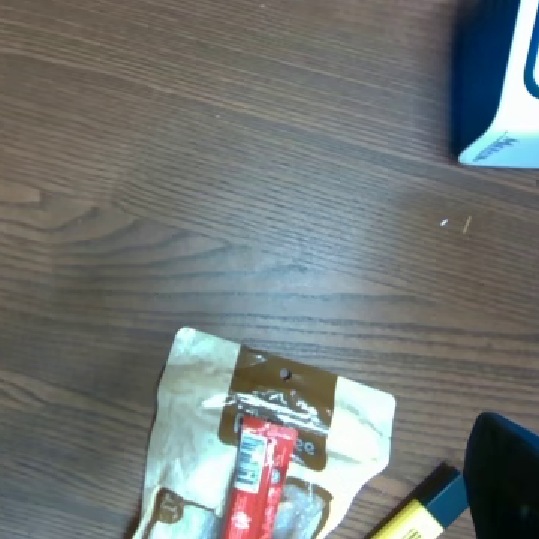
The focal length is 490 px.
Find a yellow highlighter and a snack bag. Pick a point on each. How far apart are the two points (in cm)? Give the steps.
Yellow highlighter: pixel (430, 511), depth ≈ 31.2 cm
Snack bag: pixel (228, 382), depth ≈ 31.5 cm
Offset across the image ≈ 15.5 cm
Depth offset = 31.5 - 31.2 = 0.3 cm
Straight-line distance = √(offset across the image² + depth offset²) = √(15.5² + 0.3²) = 15.5 cm
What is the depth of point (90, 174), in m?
0.330
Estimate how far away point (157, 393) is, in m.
0.324
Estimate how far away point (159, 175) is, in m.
0.331
